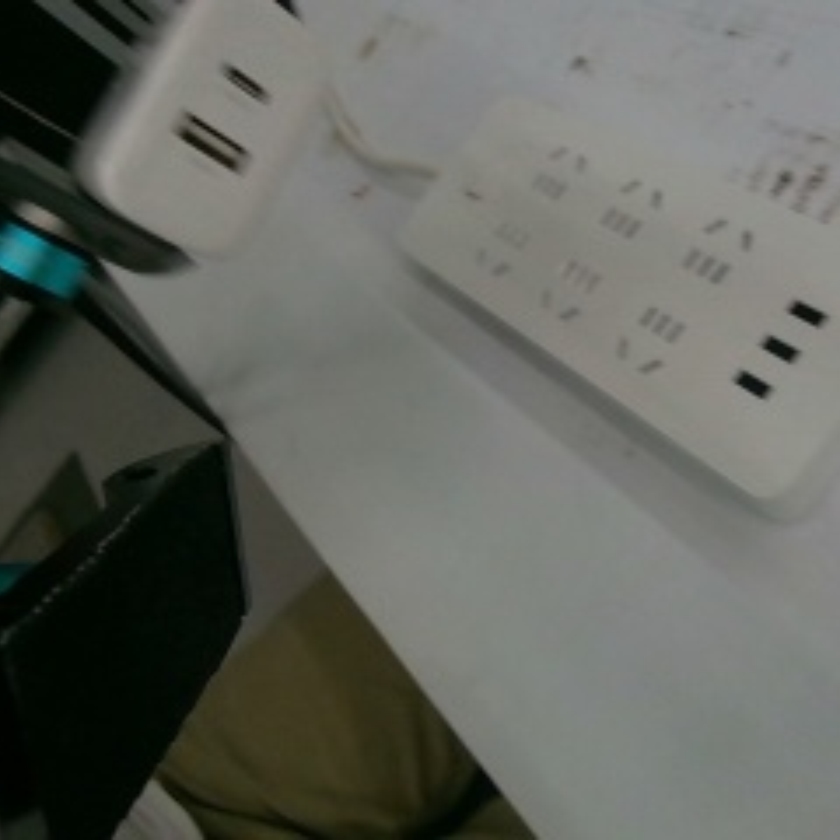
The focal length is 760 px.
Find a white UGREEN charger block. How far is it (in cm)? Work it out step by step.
Pixel: (736, 320)
Edges: (597, 386), (737, 189)
Size in pixels = √((737 - 597)² + (386 - 189)²) = 242 px
Actual size ≈ 8.5 cm
Distance from the camera = focal length · actual size / size in pixels = 760 · 8.5 / 242 = 26.7 cm
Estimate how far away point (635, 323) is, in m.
0.268
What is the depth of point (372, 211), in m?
0.409
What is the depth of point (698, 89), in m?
0.328
